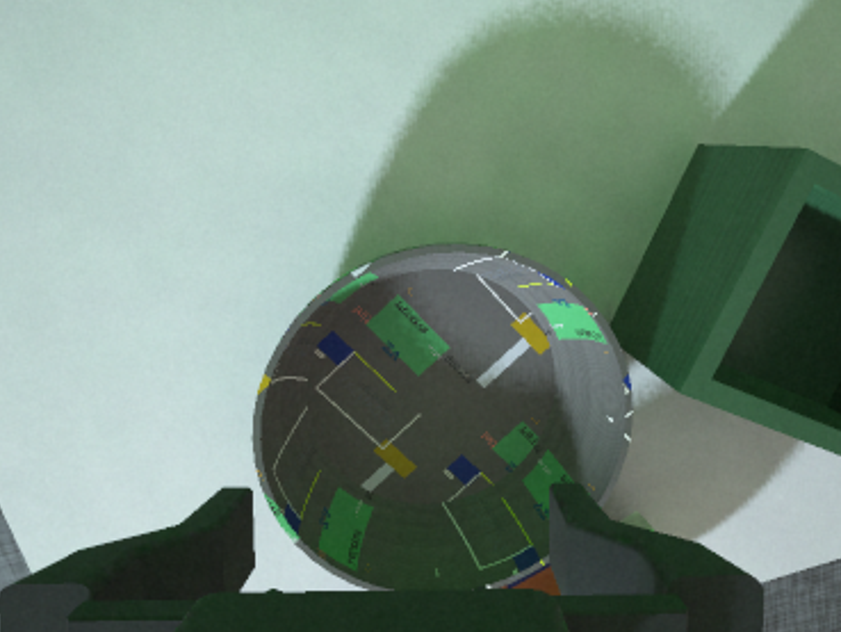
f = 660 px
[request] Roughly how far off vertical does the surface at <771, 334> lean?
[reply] 90 deg
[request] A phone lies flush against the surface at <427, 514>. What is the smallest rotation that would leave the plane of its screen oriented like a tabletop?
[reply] 59 deg
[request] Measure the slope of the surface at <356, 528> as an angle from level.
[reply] 69 deg
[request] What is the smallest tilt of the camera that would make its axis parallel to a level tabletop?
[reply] 73 deg
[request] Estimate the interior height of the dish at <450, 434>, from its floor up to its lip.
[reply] 0.039 m
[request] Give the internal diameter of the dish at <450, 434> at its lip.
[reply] 0.125 m
